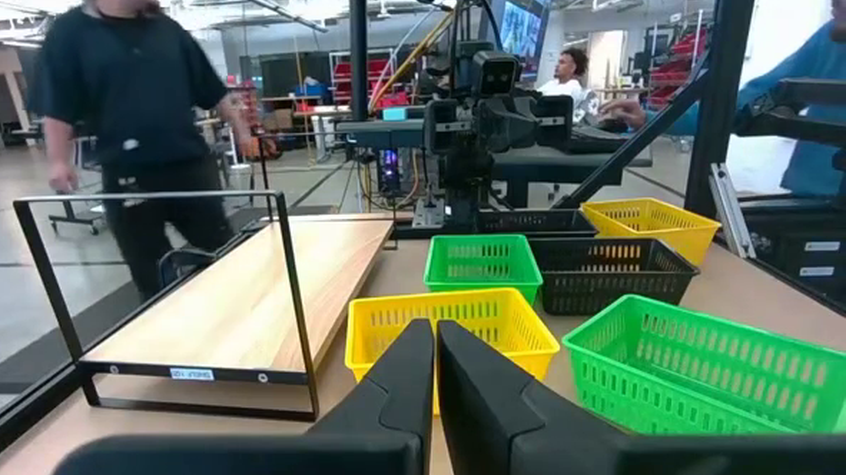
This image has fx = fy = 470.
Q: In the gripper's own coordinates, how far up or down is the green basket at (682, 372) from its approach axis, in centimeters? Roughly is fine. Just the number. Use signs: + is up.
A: -19
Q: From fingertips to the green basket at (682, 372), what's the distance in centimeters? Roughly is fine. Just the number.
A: 42
